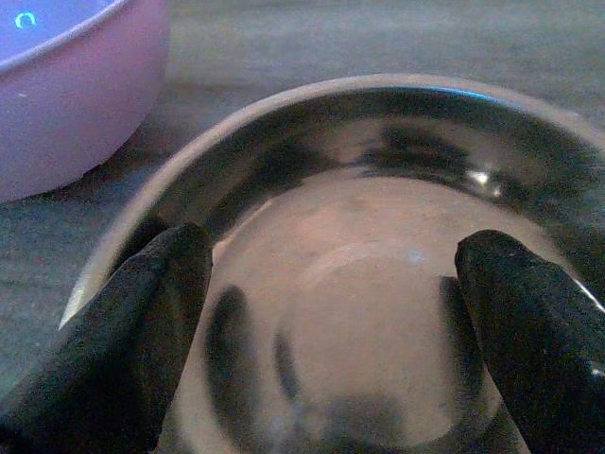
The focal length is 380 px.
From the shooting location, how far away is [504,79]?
16.5cm

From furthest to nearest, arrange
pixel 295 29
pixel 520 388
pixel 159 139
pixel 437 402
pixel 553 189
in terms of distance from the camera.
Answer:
pixel 295 29
pixel 159 139
pixel 553 189
pixel 437 402
pixel 520 388

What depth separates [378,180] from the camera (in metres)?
0.133

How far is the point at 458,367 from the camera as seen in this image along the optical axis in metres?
0.096

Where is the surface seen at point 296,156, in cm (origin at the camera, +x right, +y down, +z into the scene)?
(-0.2, -2.2, 12.8)

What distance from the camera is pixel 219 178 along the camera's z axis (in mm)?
117

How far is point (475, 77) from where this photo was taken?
6.59 inches

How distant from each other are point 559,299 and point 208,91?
15.9 centimetres

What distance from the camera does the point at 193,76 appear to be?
18.3cm

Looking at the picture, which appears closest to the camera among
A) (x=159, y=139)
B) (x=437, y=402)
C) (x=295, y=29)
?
(x=437, y=402)

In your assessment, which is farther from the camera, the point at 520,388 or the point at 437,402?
the point at 437,402

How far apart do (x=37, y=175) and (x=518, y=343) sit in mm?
132

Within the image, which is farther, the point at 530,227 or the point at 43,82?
the point at 530,227

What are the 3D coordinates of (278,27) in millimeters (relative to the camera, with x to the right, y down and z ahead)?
(-13, -104, 205)

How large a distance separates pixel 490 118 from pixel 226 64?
0.416 feet

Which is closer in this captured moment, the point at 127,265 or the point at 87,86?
the point at 127,265

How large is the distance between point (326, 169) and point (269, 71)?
0.076m

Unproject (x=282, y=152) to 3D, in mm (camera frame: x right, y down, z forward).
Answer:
(-7, -23, 125)

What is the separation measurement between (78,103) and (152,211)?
3.7 centimetres

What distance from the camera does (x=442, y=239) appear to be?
0.118m

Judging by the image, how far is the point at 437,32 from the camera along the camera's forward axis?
19.1 cm

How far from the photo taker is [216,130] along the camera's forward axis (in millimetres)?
113

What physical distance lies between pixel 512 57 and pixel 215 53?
0.142m
